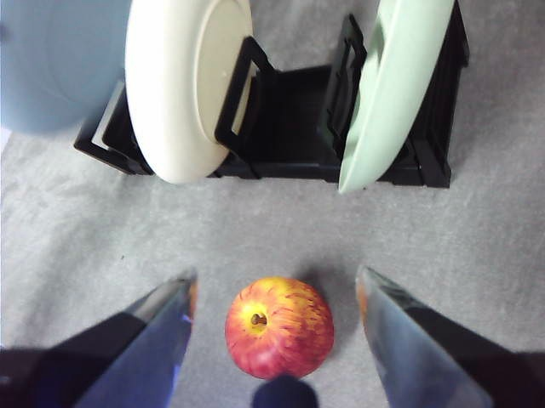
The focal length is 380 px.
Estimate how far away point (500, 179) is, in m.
0.268
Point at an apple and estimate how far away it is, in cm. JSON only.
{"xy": [277, 327], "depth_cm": 24.7}
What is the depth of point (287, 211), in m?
0.354
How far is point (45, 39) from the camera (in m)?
0.314
